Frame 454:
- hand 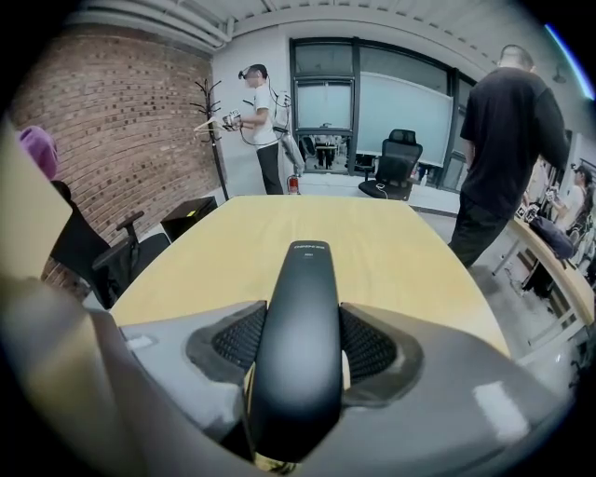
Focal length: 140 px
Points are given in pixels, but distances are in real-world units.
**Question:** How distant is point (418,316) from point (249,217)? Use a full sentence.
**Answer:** A straight line from point (249,217) to point (418,316) would be 339 millimeters long.

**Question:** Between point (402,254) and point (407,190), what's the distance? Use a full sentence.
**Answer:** From point (402,254) to point (407,190) it is 1417 millimeters.

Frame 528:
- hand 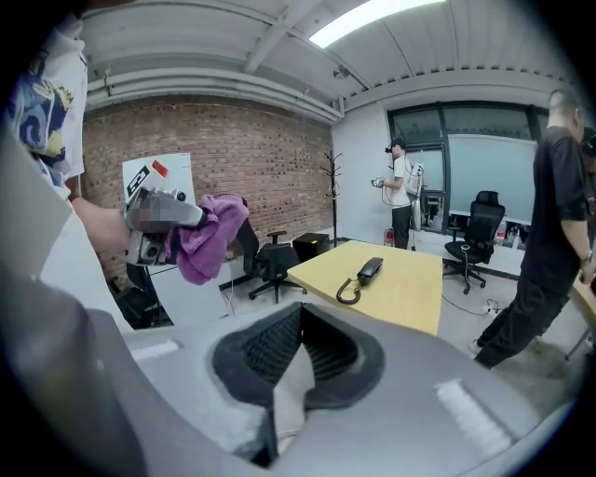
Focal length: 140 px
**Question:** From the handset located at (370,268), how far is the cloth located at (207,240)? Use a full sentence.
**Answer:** Measured point to point, the handset located at (370,268) and the cloth located at (207,240) are 467 millimeters apart.

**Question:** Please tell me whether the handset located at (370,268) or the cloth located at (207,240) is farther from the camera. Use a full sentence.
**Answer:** Measured from the camera, the farther of the handset located at (370,268) and the cloth located at (207,240) is the handset.

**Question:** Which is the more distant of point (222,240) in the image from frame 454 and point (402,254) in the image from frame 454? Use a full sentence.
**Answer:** Of point (222,240) in the image from frame 454 and point (402,254) in the image from frame 454, the one farther from the camera is point (222,240) in the image from frame 454.

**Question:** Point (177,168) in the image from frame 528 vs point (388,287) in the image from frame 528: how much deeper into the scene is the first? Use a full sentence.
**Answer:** The depth of point (177,168) in the image from frame 528 exceeds that of point (388,287) in the image from frame 528 by 276 millimeters.

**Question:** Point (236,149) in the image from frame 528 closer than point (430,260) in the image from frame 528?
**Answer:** No

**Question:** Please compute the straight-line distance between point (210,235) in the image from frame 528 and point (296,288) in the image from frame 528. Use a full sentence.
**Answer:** The distance of point (210,235) in the image from frame 528 from point (296,288) in the image from frame 528 is about 1457 millimeters.

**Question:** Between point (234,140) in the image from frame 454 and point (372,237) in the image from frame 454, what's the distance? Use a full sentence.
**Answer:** The real-world distance between point (234,140) in the image from frame 454 and point (372,237) in the image from frame 454 is approximately 2156 millimeters.

